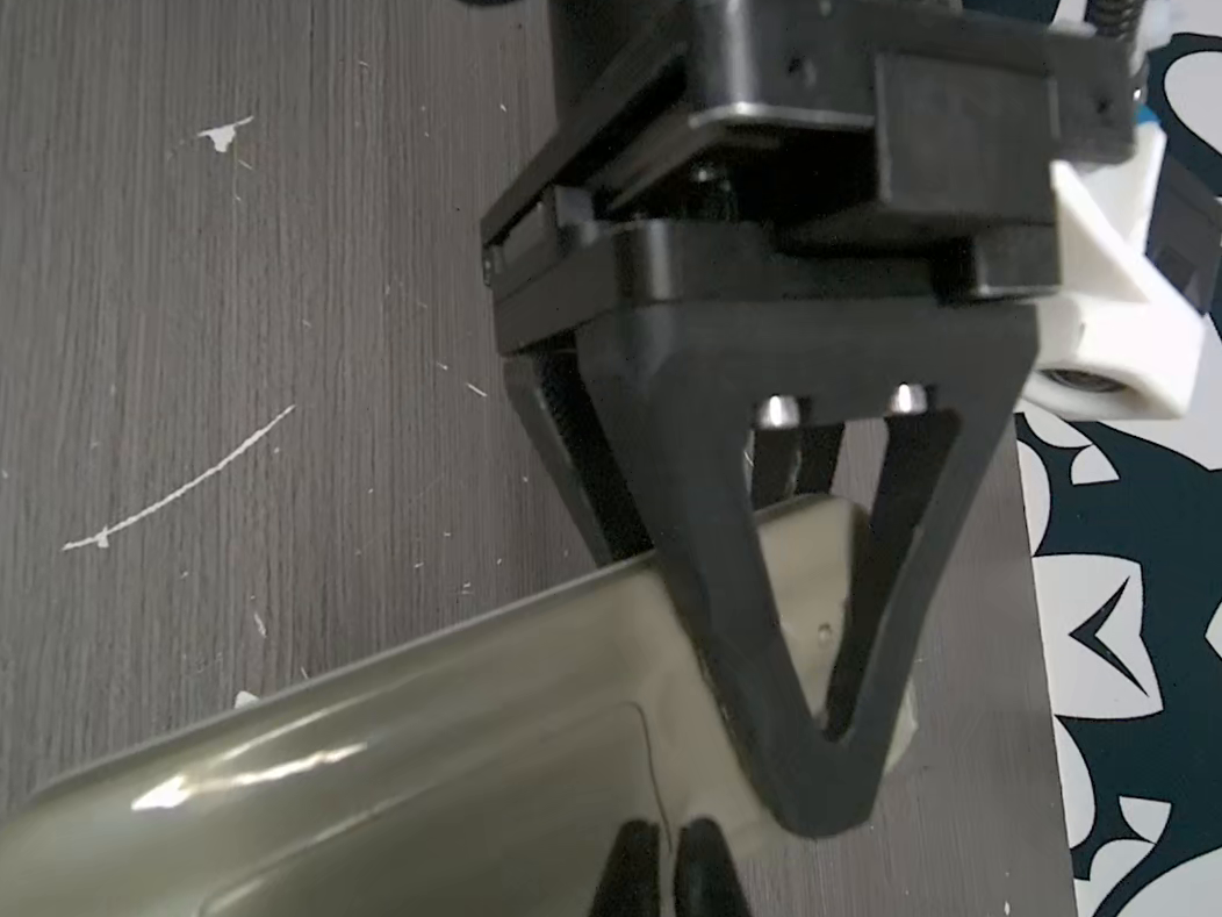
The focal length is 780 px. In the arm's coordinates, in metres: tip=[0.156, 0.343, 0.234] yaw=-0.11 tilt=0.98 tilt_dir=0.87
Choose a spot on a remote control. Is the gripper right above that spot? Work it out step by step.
Remote control: at (454, 661)
Spot straight below the gripper: (586, 837)
Gap right in the picture ~ -0.020 m
Gap up in the picture ~ 0.022 m
Picture right, in the arm's axes = (cos(yaw), sin(yaw)) = (cos(-0.11), sin(-0.11)) = (0.994, -0.110)
Picture up, in the arm's axes = (-sin(yaw), cos(yaw)) = (0.110, 0.994)
Move = gap right * picture right + gap up * picture up = -0.020 * (0.994, -0.110) + 0.022 * (0.110, 0.994) = (-0.017, 0.024) m
Target = tip + move = (0.156, 0.343) + (-0.017, 0.024) = (0.139, 0.367) m
Distance to move = sqrt((-0.017)**2 + 0.024**2) = 0.029 m
Lined up (within 0.02 m)? 0.029 >= 0.02, so no
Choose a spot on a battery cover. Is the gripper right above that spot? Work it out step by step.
Battery cover: at (408, 853)
Spot straight below the gripper: (586, 837)
Gap right in the picture ~ -0.023 m
Gap up in the picture ~ 0.001 m
Picture right, in the arm's axes = (cos(yaw), sin(yaw)) = (cos(-0.11), sin(-0.11)) = (0.994, -0.110)
Picture up, in the arm's axes = (-sin(yaw), cos(yaw)) = (0.110, 0.994)
Move = gap right * picture right + gap up * picture up = -0.023 * (0.994, -0.110) + 0.001 * (0.110, 0.994) = (-0.023, 0.004) m
Target = tip + move = (0.156, 0.343) + (-0.023, 0.004) = (0.133, 0.347) m
Distance to move = sqrt((-0.023)**2 + 0.004**2) = 0.023 m
Lined up (within 0.02 m)? 0.023 >= 0.02, so no
